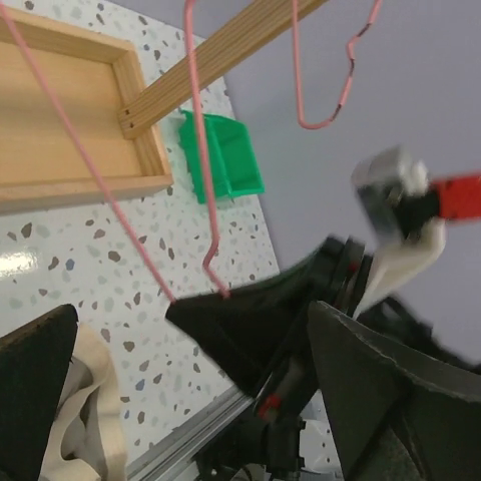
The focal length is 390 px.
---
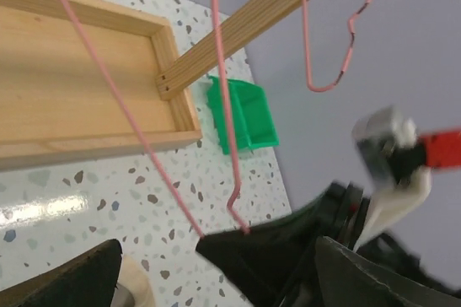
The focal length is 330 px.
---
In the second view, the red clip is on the right.
